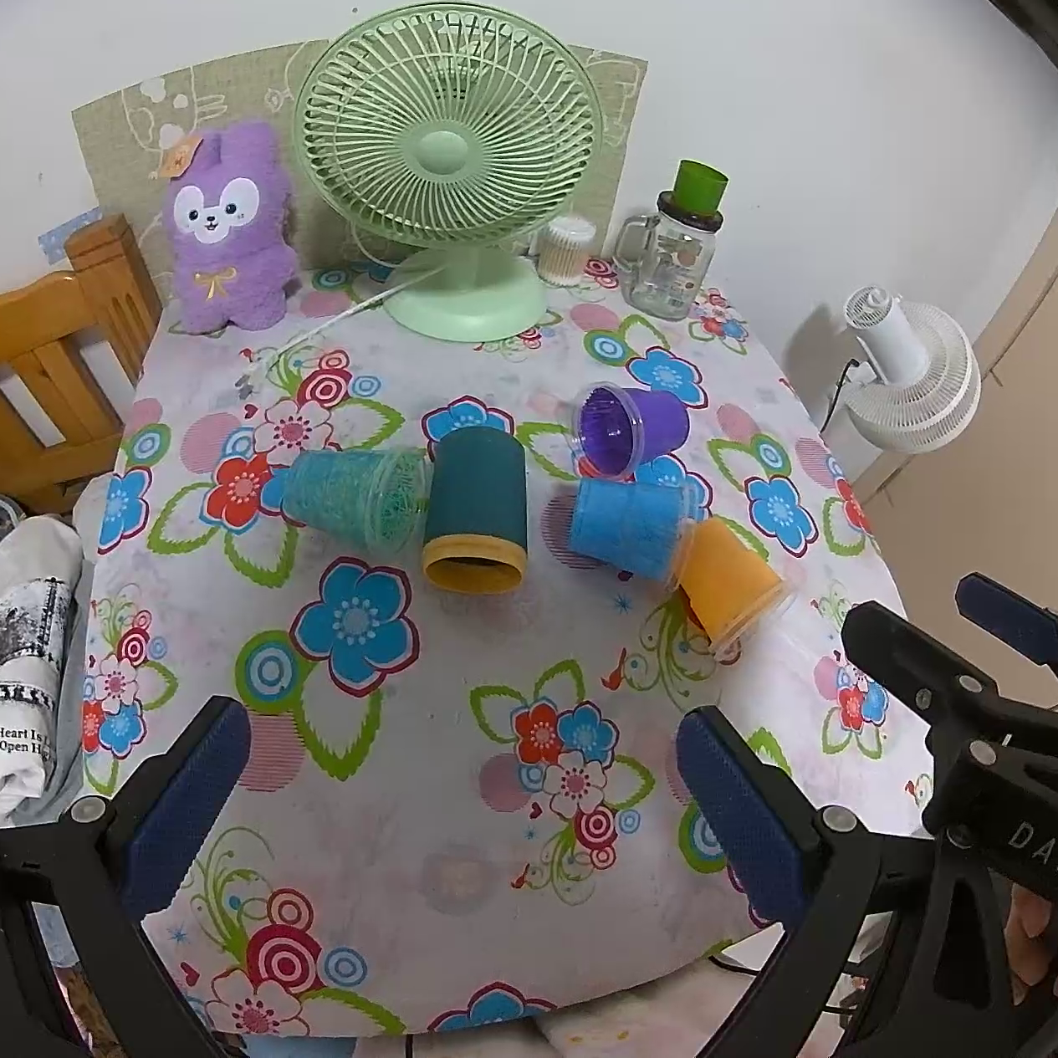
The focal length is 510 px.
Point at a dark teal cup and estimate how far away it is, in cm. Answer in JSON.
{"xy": [477, 515], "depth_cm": 31.5}
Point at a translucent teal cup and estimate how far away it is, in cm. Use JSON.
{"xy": [355, 498], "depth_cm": 31.1}
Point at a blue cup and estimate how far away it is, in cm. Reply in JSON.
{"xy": [631, 528], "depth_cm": 31.9}
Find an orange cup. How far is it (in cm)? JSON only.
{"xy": [736, 586], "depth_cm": 30.1}
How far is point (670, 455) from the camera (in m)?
0.42
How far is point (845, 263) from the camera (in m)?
0.57
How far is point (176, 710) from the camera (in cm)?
30.1
